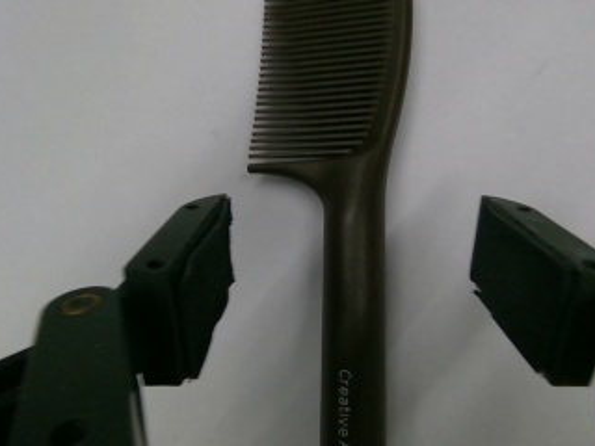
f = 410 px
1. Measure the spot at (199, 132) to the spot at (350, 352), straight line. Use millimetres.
93
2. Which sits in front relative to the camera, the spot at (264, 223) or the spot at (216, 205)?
spot at (216, 205)
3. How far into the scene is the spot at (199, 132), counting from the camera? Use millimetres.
147
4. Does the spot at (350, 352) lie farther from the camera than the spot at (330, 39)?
No.
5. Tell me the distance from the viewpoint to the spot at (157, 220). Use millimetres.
146
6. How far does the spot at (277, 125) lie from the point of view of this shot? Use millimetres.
134
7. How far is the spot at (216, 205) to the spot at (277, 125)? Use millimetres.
50
